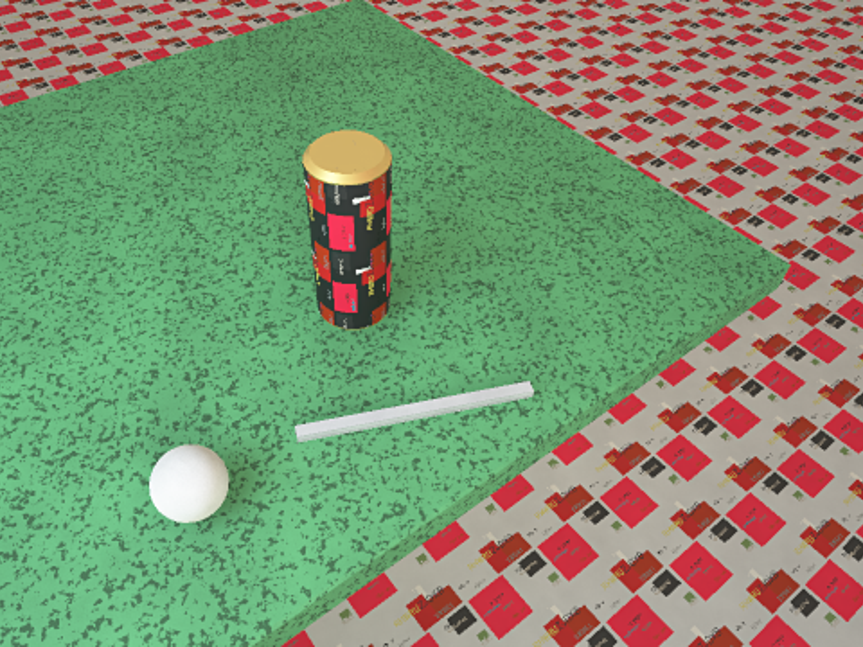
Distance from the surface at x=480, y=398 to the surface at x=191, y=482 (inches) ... 7.3
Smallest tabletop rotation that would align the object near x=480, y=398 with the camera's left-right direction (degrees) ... 16
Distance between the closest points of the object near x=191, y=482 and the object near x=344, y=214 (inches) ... 5.2
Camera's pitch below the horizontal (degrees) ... 48
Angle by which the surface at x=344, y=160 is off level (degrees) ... 0
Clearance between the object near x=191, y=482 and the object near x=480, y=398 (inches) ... 1.9
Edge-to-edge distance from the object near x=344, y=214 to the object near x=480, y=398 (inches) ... 2.8
